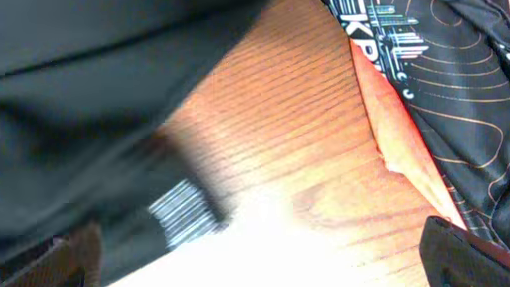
fingertips to the black garment at (415, 0) along approach axis ... 14.9 cm.
the black garment at (415, 0) lateral side ... Right.
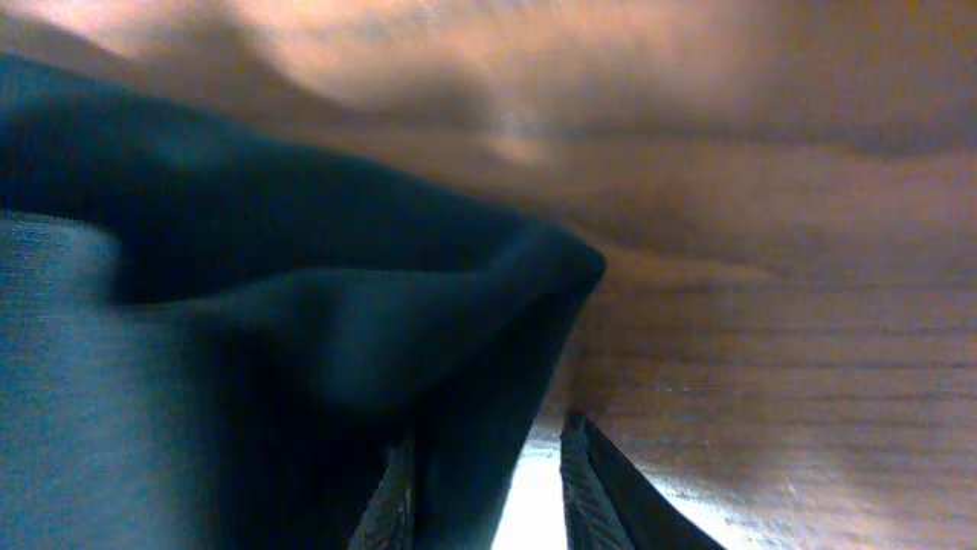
fingertips to the black garment at (272, 306) along approach axis ... 2.1 cm.
the black garment at (272, 306) lateral side ... Left.
